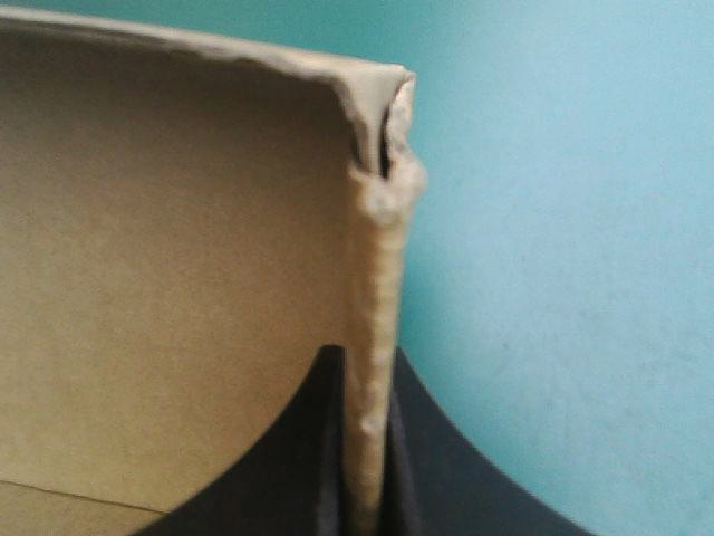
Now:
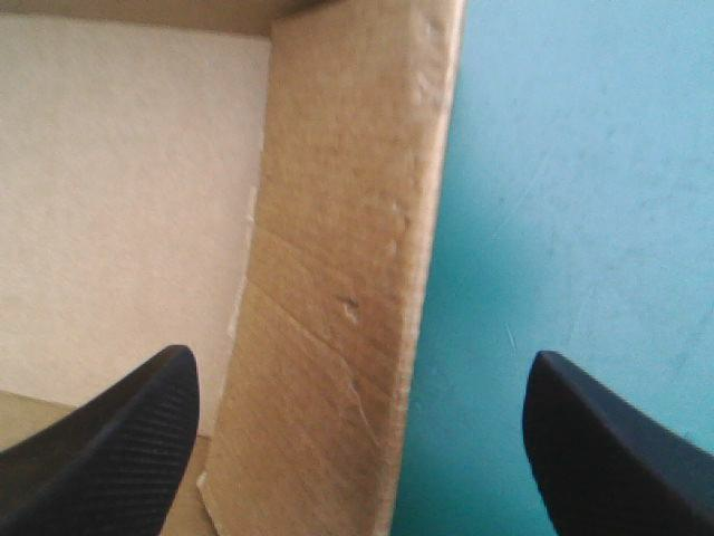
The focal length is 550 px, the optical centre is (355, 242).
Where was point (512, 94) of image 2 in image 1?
[521, 251]
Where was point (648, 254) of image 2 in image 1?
[648, 418]
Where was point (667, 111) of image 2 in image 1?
[662, 284]
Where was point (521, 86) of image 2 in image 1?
[529, 246]
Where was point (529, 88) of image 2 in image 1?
[536, 248]
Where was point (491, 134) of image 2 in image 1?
[500, 282]
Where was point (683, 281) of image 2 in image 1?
[684, 452]
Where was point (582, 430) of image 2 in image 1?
on the gripper
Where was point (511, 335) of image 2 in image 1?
hidden
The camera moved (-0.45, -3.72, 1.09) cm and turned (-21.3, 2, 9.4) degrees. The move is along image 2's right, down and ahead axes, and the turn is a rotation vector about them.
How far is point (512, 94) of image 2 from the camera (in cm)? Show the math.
Match in image 1: (521, 251)
Lens distortion: small
With the camera's turn undone = (521, 251) rotated by (21.3, -2, -9.4) degrees = (493, 11)
Shift in y = 11 − 94 = -83 px
Pixels from centre = 11 − 242 = -231 px
Depth = (focal length × move down − pixels from centre × move ahead) / shift = (550 × (-3.72) − (-231) × 1.09) / (-83) = (-2046 − (-251.79)) / (-83) = -1794.21 / (-83) = 21.6 cm
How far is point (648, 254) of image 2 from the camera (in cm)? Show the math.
Match in image 1: (648, 418)
Lens distortion: small
With the camera's turn undone = (648, 418) rotated by (21.3, -2, -9.4) degrees = (622, 162)
Shift in y = 162 − 254 = -92 px
Pixels from centre = 162 − 242 = -80 px
Depth = (focal length × move down − pixels from centre × move ahead) / shift = (550 × (-3.72) − (-80) × 1.09) / (-92) = (-2046 − (-87.2)) / (-92) = -1958.8 / (-92) = 21.3 cm
